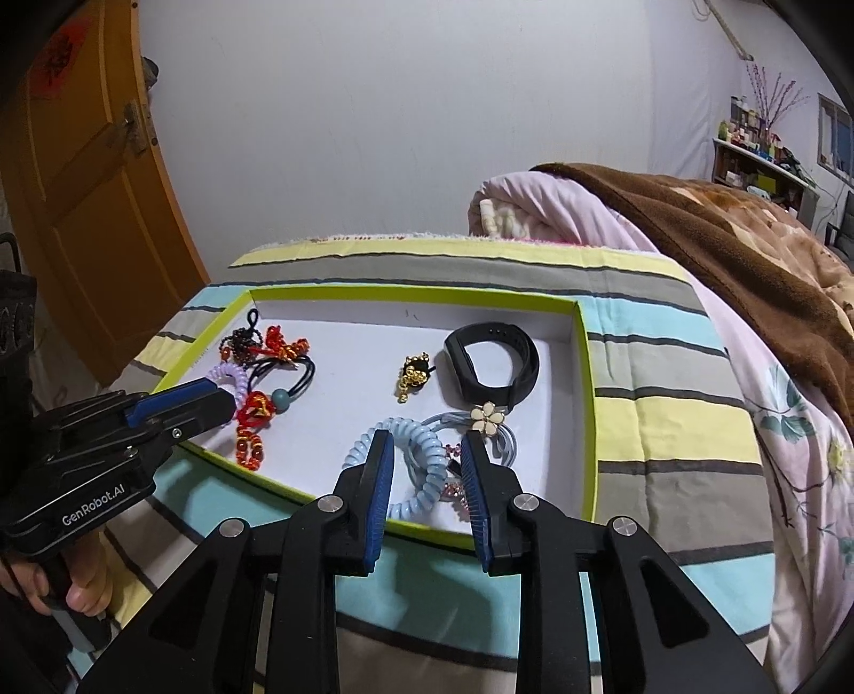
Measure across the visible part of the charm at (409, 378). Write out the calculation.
Actual size ~ 3.2 cm
Endpoints: (397, 398), (426, 354)
Size in pixels = sqrt((426 - 397)**2 + (398 - 354)**2) = 53 px
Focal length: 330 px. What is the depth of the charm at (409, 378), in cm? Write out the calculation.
Depth = focal length * actual size / size in pixels = 330 * 3.2 / 53 = 19.9 cm
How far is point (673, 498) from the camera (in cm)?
11.9
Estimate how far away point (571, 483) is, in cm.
13.9
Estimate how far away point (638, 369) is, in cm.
18.3
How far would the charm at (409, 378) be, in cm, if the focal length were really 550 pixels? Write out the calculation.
Depth = focal length * actual size / size in pixels = 550 * 3.2 / 53 = 33.2 cm
